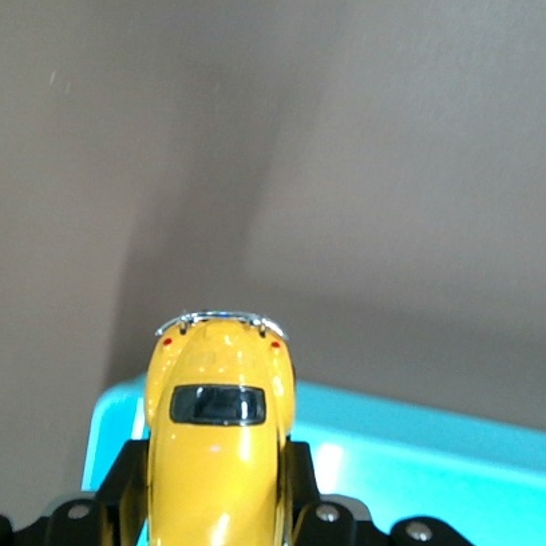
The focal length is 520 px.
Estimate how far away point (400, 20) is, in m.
0.294
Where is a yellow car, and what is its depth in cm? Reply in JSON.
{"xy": [221, 375], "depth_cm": 14.7}
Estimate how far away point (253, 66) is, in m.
0.299
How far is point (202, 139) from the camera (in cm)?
30.4
